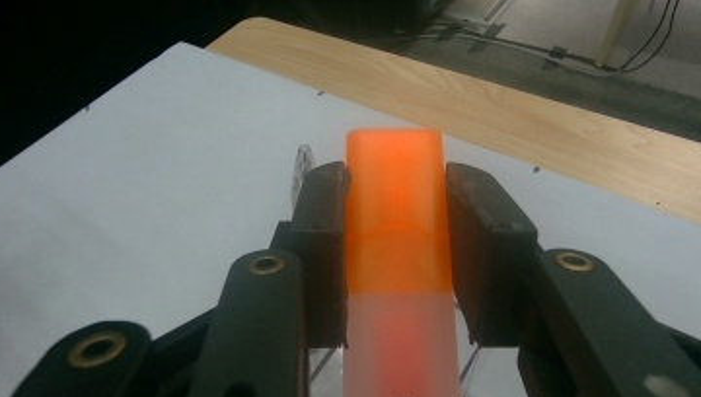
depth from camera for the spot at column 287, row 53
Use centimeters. Roughly 46.8 cm
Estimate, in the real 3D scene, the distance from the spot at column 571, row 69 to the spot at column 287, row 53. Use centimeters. Roughly 128.9 cm
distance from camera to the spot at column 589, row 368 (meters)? Roughly 0.053 m
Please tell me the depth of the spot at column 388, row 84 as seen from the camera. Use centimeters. Roughly 41.6 cm
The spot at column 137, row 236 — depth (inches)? Roughly 12.4 in
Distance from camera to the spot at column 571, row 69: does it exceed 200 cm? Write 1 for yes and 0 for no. 0
